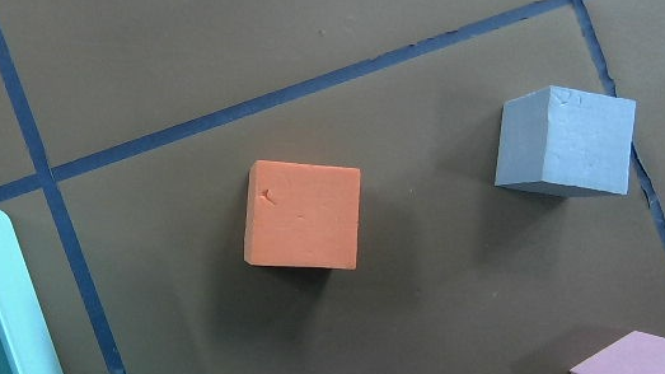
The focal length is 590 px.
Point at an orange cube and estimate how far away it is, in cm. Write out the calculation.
Location: (301, 205)
Edges: (247, 212), (357, 217)
Size in the image = sqrt((357 - 247)^2 + (217 - 212)^2) = 110 px
Actual size ≈ 6.5 cm
Distance = focal length * actual size / size in the image = 590 * 6.5 / 110 = 34.9 cm
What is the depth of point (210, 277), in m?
0.391
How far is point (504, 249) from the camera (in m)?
0.421
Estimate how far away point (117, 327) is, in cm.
38.1
